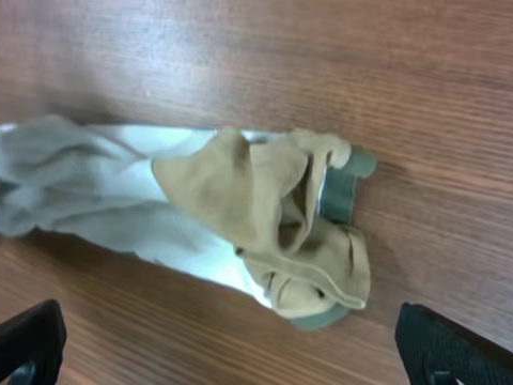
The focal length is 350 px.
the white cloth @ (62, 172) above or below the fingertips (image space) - Above.
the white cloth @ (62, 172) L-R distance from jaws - 12 centimetres left.
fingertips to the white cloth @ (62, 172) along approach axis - 14 centimetres.
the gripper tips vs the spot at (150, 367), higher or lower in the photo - Higher.
